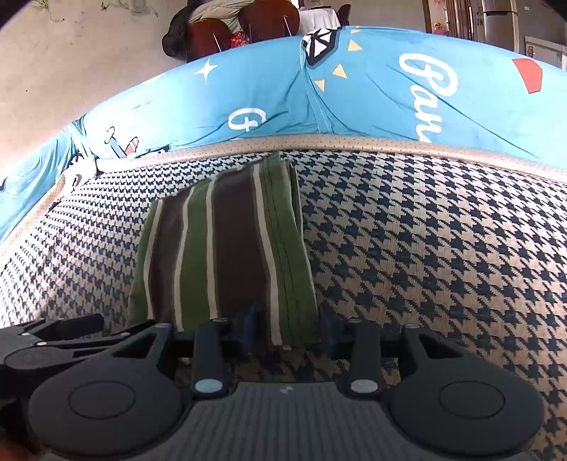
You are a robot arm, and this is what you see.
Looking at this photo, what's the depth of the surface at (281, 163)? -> Estimated at 23.6 cm.
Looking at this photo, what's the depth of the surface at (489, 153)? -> Estimated at 26.4 cm.
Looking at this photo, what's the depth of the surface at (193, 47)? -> Estimated at 119.0 cm.
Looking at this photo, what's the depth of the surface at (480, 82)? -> Estimated at 23.0 cm.
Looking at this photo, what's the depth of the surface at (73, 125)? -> Estimated at 51.7 cm.
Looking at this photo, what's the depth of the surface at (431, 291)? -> Estimated at 17.5 cm.
